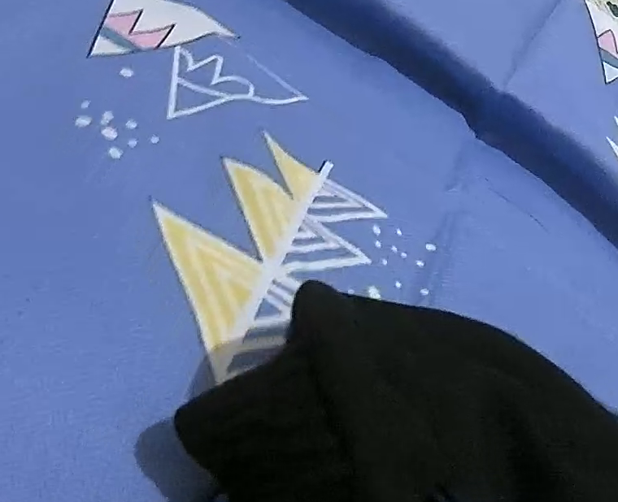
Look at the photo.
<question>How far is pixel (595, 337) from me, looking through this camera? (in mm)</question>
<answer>Close to 314 mm.</answer>
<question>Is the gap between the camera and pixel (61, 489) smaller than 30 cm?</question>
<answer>Yes</answer>
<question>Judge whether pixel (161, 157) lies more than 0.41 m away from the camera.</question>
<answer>No</answer>
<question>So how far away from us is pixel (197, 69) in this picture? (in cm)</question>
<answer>Close to 29.6 cm.</answer>
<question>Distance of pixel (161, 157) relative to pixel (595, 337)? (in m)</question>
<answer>My estimate is 0.250 m.</answer>
